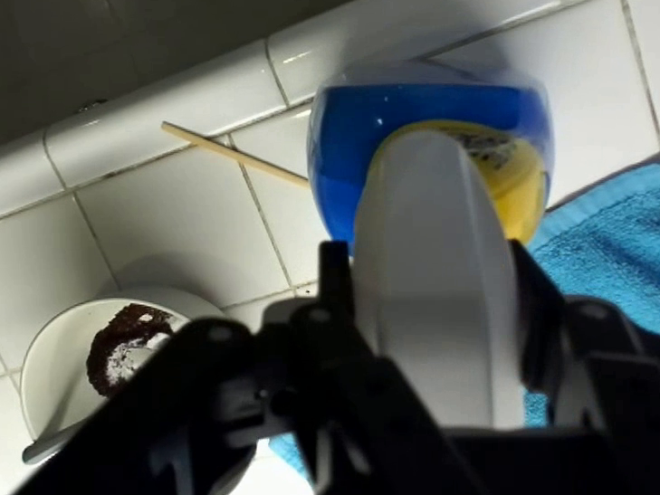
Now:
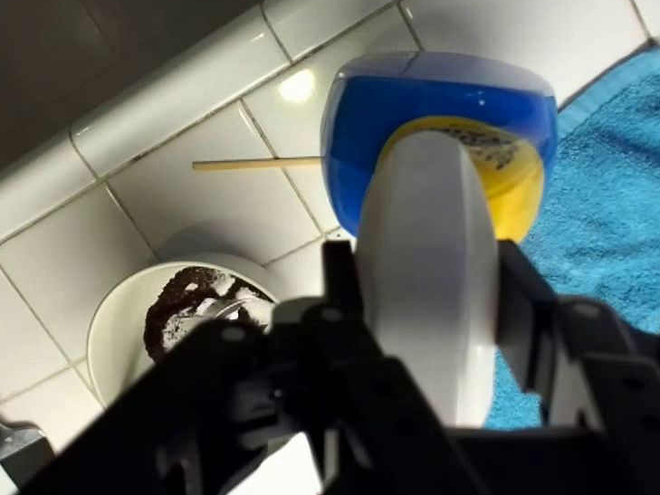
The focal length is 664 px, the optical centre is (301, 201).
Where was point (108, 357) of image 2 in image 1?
[44, 377]
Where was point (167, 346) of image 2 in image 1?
[110, 373]
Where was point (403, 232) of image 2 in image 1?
moved
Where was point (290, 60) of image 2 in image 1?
[286, 103]
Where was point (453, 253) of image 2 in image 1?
moved
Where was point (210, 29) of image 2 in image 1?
[221, 25]
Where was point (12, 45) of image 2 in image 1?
[18, 6]
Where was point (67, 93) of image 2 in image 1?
[66, 64]
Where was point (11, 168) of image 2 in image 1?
out of view
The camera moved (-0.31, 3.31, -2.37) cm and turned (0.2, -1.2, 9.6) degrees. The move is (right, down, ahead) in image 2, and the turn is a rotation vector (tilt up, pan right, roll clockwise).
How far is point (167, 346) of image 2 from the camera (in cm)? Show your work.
In image 1: (110, 373)
Lens distortion: small
Corrected for the turn = (110, 373) rotated by (-0.2, 1.2, -9.6) degrees = (156, 403)
Shift in y = 403 - 346 = 57 px
Pixels from centre = 403 - 201 = 202 px
Depth = (focal length * move down - pixels from centre * move ahead) / shift = (664 * 3.31 - 202 * (-2.37)) / 57 = (2197.84 - (-478.74)) / 57 = 2676.58 / 57 = 47.0 cm
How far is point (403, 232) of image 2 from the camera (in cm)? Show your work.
In image 1: it moved, so can't triangulate
Depth ≈ 15.1 cm
